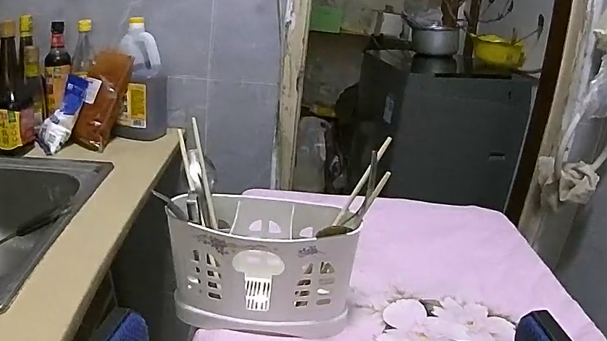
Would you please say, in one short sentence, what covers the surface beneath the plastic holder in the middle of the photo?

It is covered with a pink cloth or sheet that has a floral design.

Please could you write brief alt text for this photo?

Utensil holder in a home kitchen

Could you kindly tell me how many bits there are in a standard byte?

Eight bits

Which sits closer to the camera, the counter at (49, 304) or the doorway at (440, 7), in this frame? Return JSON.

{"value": "counter"}

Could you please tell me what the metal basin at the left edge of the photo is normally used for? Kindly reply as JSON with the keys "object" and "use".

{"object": "sink", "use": "washing dishes, food and hands"}

